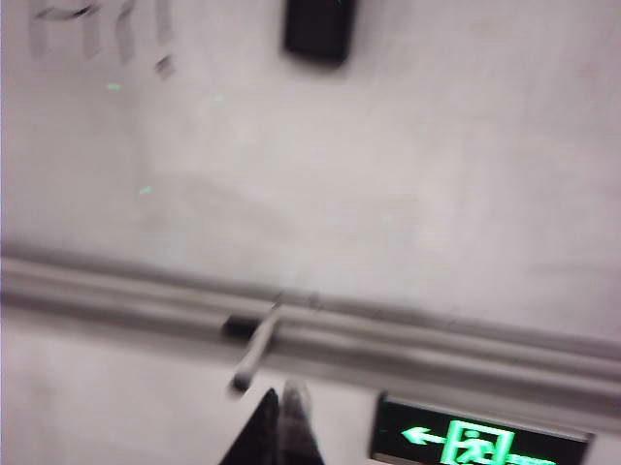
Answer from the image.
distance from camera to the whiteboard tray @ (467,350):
42.1 cm.
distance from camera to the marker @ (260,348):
39.4 cm.
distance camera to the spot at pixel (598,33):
30.9 cm.
